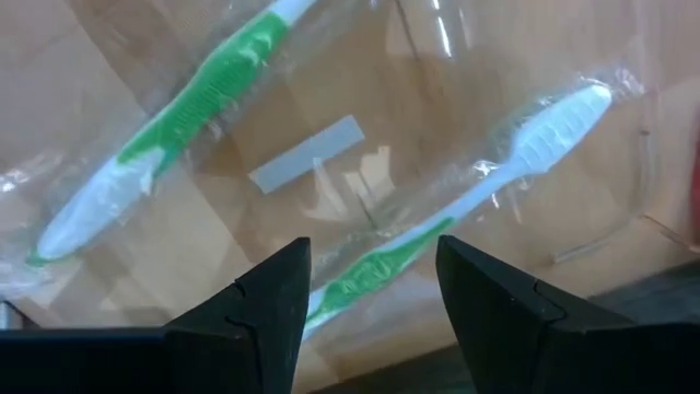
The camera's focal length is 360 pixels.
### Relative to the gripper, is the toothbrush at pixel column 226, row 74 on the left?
yes

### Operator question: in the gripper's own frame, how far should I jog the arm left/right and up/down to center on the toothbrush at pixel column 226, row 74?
left by 44 mm, up by 52 mm

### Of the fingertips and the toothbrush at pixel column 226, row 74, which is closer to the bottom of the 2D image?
the fingertips

